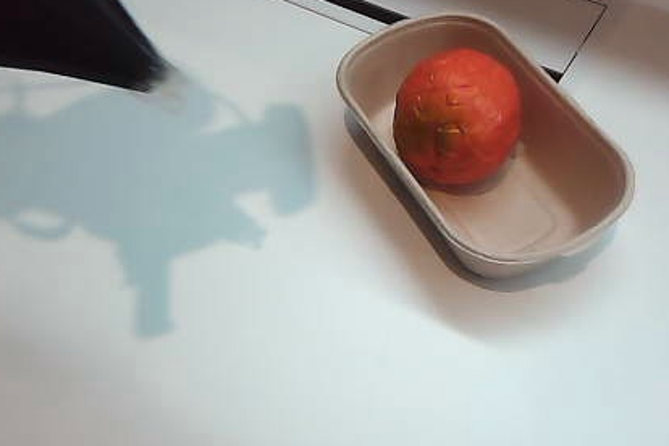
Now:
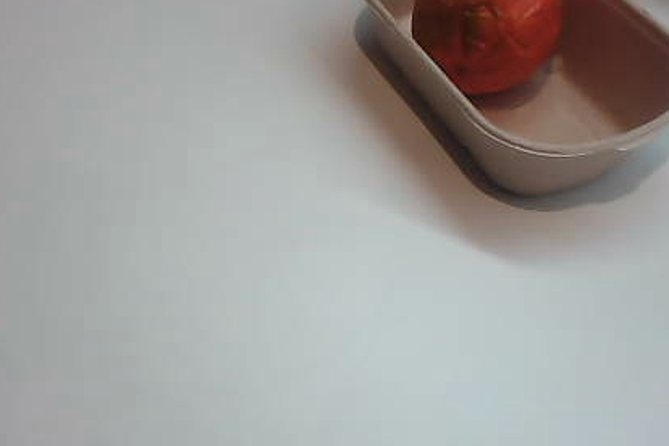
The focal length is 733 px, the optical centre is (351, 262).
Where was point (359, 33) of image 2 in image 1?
[348, 121]
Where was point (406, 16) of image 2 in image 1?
[388, 105]
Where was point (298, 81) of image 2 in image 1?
[296, 170]
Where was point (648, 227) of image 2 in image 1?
[594, 305]
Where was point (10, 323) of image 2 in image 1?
[69, 409]
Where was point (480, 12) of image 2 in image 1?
[450, 129]
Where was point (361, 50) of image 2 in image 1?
[349, 137]
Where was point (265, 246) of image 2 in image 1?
[275, 331]
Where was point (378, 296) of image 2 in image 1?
[370, 375]
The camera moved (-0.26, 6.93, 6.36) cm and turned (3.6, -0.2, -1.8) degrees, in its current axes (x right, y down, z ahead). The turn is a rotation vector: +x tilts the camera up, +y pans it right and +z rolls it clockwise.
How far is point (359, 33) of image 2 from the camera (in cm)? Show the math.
In image 1: (348, 121)
Lens distortion: small
Corrected for the turn = (348, 121) rotated by (-3.6, 0.2, 1.8) degrees = (354, 168)
Shift in y = 168 - 33 = 135 px
Pixels from centre = 168 - 262 = -94 px
Depth = (focal length * move down - pixels from centre * move ahead) / shift = (733 * 6.93 - (-94) * 6.36) / 135 = (5079.69 - (-597.84)) / 135 = 5677.53 / 135 = 42.1 cm
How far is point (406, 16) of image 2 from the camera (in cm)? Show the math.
In image 1: (388, 105)
Lens distortion: small
Corrected for the turn = (388, 105) rotated by (-3.6, 0.2, 1.8) degrees = (394, 154)
Shift in y = 154 - 16 = 138 px
Pixels from centre = 154 - 262 = -108 px
Depth = (focal length * move down - pixels from centre * move ahead) / shift = (733 * 6.93 - (-108) * 6.36) / 138 = (5079.69 - (-686.88)) / 138 = 5766.57 / 138 = 41.8 cm
